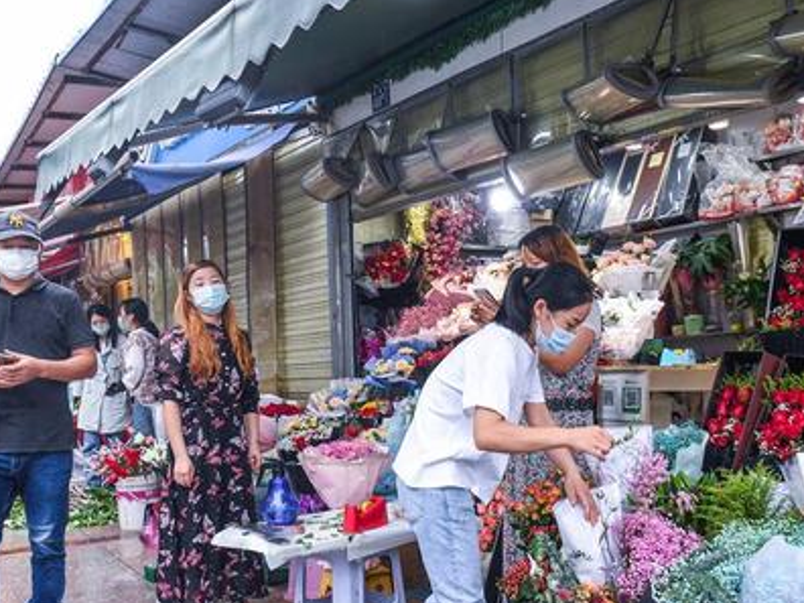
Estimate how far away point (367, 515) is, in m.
4.352
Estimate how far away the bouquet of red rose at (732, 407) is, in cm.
427.0
